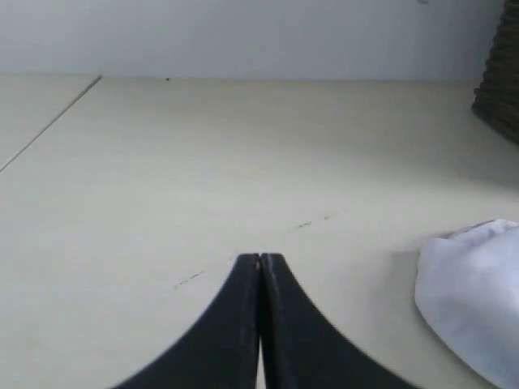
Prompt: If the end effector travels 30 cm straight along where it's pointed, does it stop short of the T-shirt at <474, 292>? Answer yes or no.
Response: no

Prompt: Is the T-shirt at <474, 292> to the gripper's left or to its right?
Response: right

